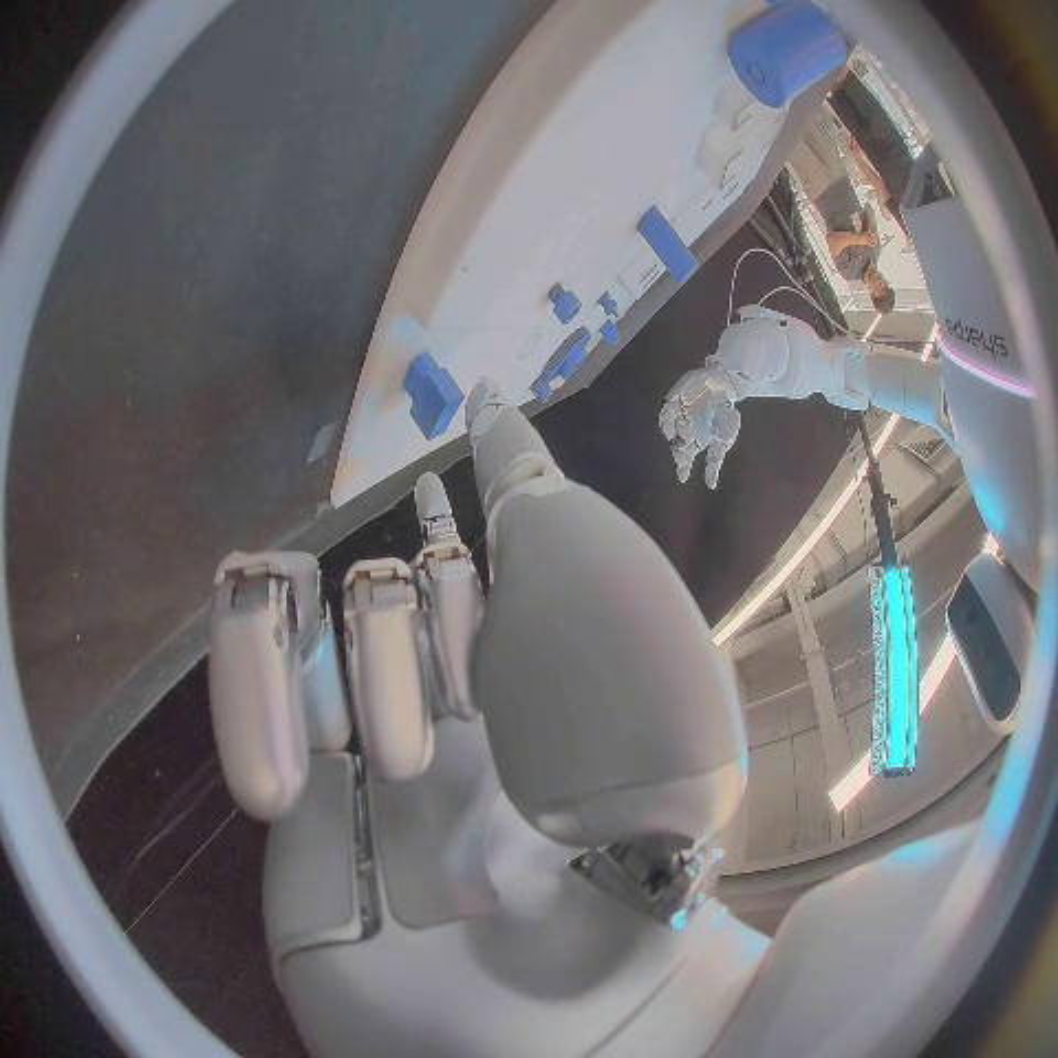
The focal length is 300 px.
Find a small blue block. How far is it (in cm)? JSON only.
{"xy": [435, 395], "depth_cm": 11.5}
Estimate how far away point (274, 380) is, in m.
0.067
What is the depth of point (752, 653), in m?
2.292
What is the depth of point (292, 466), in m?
0.103
